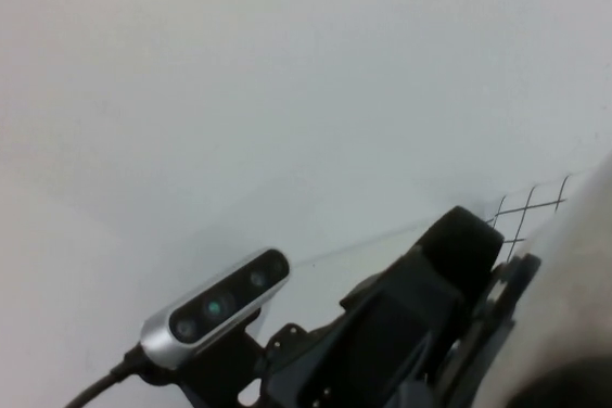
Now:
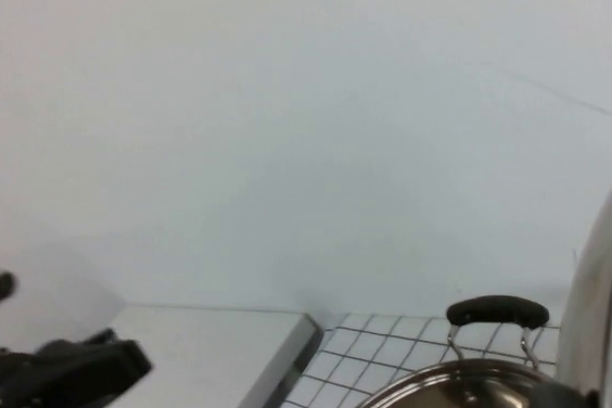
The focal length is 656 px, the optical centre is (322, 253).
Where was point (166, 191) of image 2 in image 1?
[274, 135]
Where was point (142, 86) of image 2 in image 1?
[207, 27]
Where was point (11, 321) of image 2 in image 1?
hidden
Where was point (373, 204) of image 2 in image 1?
[490, 50]
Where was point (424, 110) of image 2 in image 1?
out of view
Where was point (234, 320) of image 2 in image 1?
[389, 247]
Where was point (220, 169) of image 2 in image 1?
[315, 86]
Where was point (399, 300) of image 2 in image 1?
[558, 156]
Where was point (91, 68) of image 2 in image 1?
[156, 33]
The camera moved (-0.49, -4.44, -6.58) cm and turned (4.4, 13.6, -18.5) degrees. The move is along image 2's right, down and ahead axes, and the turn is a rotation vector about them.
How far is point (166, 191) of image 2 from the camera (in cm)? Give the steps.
Same point in image 1: (274, 135)
Lens distortion: small
Without the rotation = (274, 135) rotated by (-4.4, -13.6, 18.5) degrees = (150, 147)
Disparity in y = 147 - 191 = -44 px
Pixels from centre = 147 - 253 = -106 px
Depth = (focal length × move down - pixels from centre × move ahead) / disparity = (656 × (-4.44) - (-106) × (-6.58)) / (-44) = (-2912.64 - 697.48) / (-44) = -3610.12 / (-44) = 82.0 cm
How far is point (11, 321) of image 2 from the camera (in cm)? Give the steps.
Same point in image 1: hidden, so can't triangulate
Depth by eye ≈ 125.1 cm
